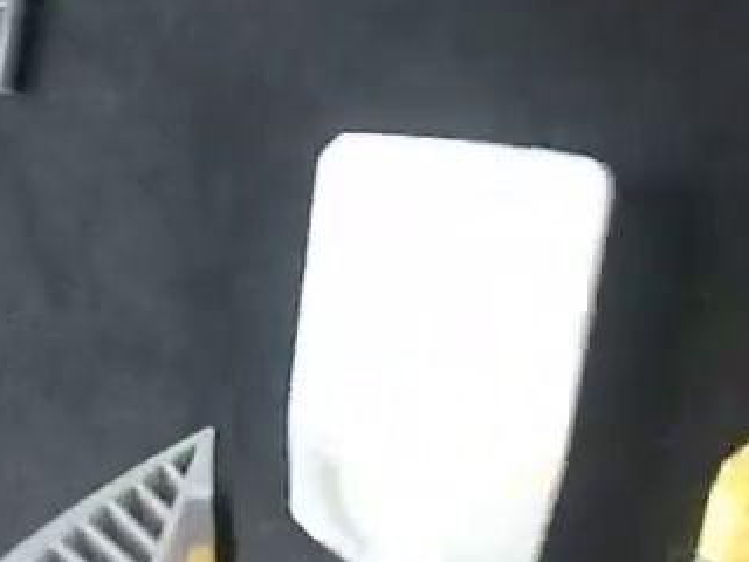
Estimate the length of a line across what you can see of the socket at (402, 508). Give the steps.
Real size ≈ 2.9 cm
Endpoints: (290, 494), (545, 526)
Apparent size = √((545 - 290)² + (526 - 494)²) = 257 px
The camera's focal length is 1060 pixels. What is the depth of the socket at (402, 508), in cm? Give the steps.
Distance from the camera = focal length × real size / apparent size = 1060 × 2.9 / 257 = 12.0 cm
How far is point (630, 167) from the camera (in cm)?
13.2
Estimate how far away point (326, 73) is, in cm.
13.6
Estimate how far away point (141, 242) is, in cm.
14.1
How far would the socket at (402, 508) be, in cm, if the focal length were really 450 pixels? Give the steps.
Distance from the camera = focal length × real size / apparent size = 450 × 2.9 / 257 = 5.1 cm
